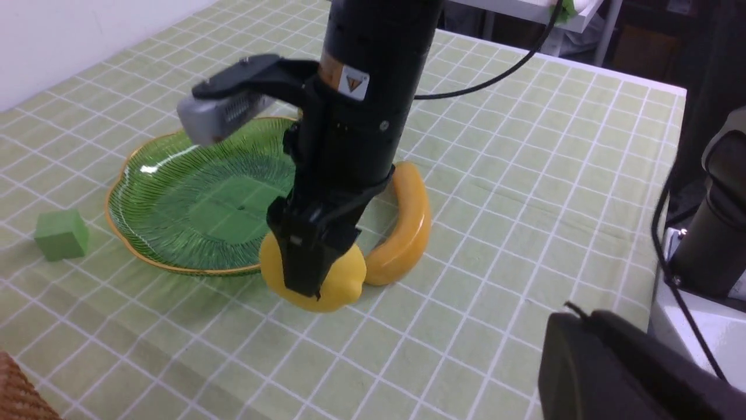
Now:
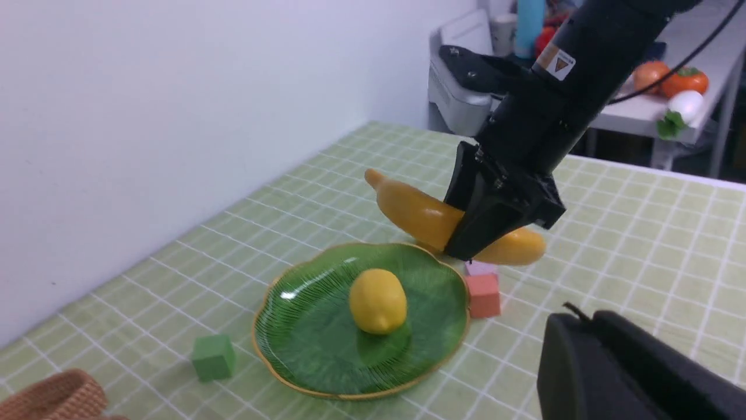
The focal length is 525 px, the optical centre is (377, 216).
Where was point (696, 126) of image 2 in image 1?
[585, 14]
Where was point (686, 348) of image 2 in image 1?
[550, 222]
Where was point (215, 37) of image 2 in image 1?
out of view
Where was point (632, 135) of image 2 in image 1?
[526, 20]
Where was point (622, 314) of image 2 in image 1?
[496, 190]
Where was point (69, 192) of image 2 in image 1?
out of view
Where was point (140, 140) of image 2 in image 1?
out of view
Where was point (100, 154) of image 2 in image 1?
out of view
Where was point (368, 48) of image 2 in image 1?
out of view
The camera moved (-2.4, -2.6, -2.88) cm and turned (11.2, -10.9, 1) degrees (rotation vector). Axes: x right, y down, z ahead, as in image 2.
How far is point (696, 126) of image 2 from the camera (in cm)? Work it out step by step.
Match in image 1: (585, 14)
Lens distortion: small
With the camera's turn undone = (585, 14) rotated by (-11.2, 10.9, -1) degrees = (692, 107)
Shift in y = 107 − 126 = -19 px
Pixels from centre = 107 − 216 = -109 px
Depth = (focal length × move down − pixels from centre × move ahead) / shift = (525 × (-2.6) − (-109) × (-2.88)) / (-19) = (-1365 − 313.92) / (-19) = -1678.92 / (-19) = 88.4 cm
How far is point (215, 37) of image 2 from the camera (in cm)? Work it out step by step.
Match in image 1: out of view, so can't triangulate
Estimated depth ≈ 72.9 cm
